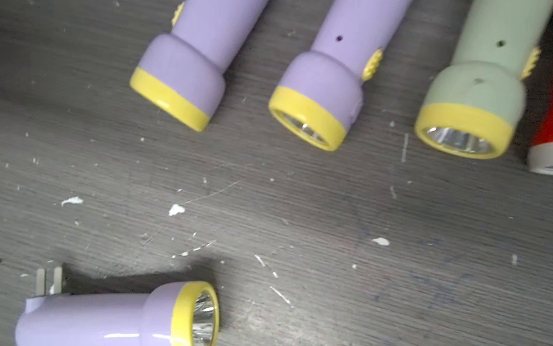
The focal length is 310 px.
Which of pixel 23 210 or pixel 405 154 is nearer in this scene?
pixel 405 154

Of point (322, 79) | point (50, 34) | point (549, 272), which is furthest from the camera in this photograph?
point (50, 34)

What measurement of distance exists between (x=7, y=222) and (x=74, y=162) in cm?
6.8

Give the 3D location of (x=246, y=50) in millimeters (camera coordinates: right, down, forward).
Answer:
(-19, -71, 204)

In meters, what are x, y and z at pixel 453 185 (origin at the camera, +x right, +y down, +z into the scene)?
(0.108, 0.008, 0.184)

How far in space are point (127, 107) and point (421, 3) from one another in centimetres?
19.4

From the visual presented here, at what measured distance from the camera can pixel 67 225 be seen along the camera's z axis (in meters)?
0.218

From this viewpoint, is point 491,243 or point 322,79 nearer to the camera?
point 322,79

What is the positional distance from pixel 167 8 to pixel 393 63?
0.147m

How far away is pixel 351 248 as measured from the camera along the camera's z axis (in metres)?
0.191

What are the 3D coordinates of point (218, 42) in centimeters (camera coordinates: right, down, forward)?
(-3.0, -6.2, 16.8)

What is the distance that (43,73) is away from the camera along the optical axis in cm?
22.3

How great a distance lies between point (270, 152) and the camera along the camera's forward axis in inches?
7.87

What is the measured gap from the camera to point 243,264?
20.1 centimetres

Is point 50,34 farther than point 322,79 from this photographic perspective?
Yes

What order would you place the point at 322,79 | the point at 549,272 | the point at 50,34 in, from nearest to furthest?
the point at 322,79 < the point at 549,272 < the point at 50,34

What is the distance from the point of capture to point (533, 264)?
176 millimetres

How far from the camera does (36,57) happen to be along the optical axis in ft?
0.732

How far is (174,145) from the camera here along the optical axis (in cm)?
20.9

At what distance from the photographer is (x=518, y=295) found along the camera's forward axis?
0.176 m

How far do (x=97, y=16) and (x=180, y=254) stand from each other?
0.156 m

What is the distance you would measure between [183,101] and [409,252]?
6.10 inches

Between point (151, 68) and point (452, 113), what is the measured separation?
15.2 centimetres
